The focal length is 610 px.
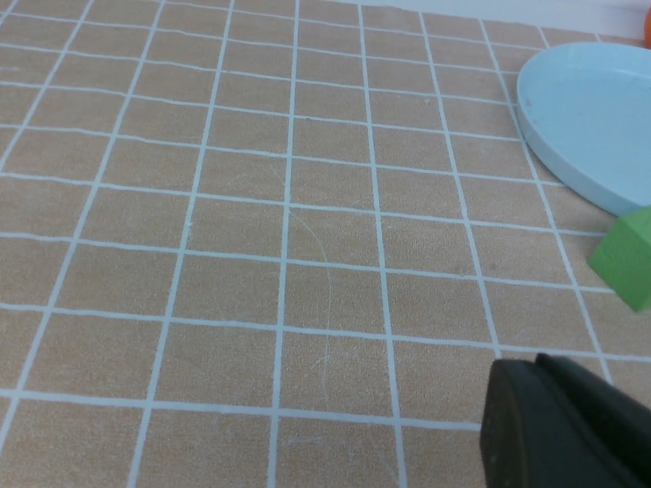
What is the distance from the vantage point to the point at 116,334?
240 millimetres

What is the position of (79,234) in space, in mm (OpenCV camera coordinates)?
(-111, -4, 273)

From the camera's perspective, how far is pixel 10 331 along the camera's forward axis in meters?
0.233

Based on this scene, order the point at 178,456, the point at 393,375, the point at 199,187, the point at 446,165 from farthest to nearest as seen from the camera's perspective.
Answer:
the point at 446,165
the point at 199,187
the point at 393,375
the point at 178,456

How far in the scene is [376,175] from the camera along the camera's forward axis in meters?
0.334

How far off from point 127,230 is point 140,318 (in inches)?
2.00

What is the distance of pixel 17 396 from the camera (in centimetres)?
21.5

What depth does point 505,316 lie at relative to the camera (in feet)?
0.913

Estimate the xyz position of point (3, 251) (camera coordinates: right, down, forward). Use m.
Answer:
(-0.139, 0.003, 0.259)

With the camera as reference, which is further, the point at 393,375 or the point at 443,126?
the point at 443,126

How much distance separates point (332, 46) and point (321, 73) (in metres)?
0.037

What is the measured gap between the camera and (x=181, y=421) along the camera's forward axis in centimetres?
21.9

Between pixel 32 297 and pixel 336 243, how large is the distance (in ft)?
0.445

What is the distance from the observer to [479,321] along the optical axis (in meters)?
0.274

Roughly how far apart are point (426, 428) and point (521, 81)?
0.835ft

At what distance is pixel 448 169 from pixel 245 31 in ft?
0.583

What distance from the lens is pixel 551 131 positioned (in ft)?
1.258

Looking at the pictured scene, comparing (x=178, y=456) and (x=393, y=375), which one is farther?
(x=393, y=375)

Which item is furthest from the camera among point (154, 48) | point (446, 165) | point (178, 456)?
point (154, 48)

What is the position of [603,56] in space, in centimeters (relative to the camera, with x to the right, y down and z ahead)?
(19.5, -13.2, 44.5)

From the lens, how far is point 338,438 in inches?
8.84

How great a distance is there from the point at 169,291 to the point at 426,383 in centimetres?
11.3
